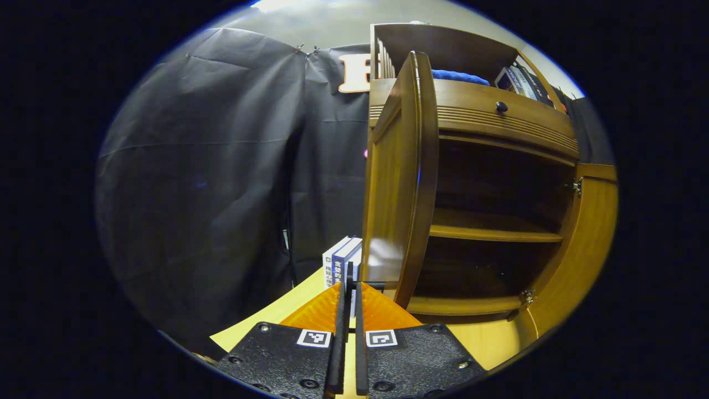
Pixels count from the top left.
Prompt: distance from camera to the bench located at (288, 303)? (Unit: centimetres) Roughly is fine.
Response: 25 cm

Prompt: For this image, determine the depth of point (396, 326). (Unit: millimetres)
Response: 65 mm

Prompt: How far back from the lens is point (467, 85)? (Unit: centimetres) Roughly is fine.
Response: 14 cm

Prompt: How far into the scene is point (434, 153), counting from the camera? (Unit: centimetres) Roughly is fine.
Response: 9 cm

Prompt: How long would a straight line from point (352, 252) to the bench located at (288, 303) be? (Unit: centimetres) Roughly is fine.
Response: 17 cm

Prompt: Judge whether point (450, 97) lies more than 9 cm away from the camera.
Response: Yes

